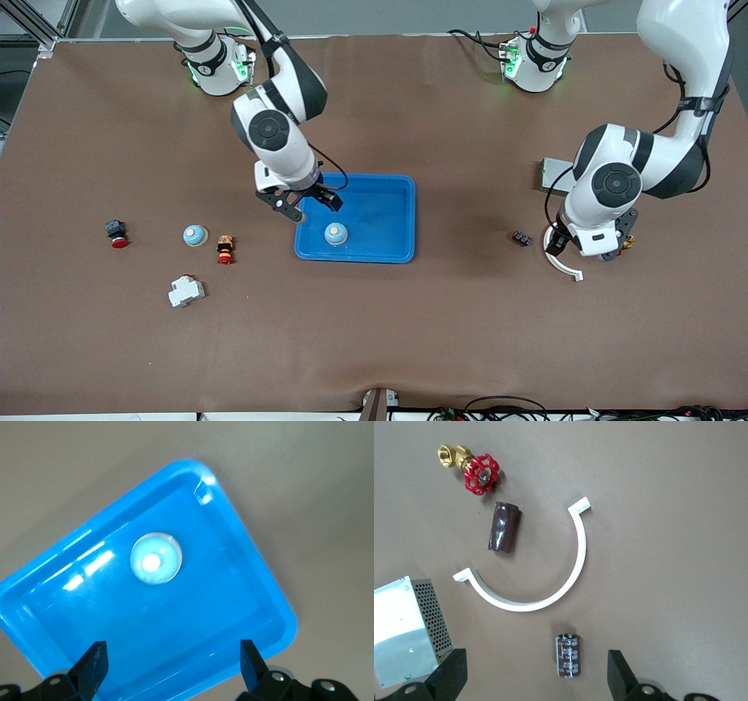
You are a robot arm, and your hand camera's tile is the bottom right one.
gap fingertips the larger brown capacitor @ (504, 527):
0.186 m
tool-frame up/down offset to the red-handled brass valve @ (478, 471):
up 0.170 m
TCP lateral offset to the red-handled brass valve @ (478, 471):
left 0.077 m
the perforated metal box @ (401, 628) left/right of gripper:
left
